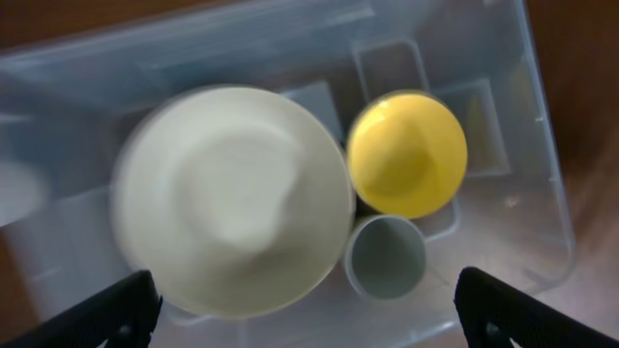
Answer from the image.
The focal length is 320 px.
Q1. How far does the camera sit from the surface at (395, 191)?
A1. 34.1 cm.

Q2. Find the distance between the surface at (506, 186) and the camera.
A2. 29.2 cm.

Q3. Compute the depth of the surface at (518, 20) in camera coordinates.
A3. 23.7 cm.

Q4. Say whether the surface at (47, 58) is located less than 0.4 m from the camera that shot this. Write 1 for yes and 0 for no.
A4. 1

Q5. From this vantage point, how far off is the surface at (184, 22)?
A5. 20.6 cm.

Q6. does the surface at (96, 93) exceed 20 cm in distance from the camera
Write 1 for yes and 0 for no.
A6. 1

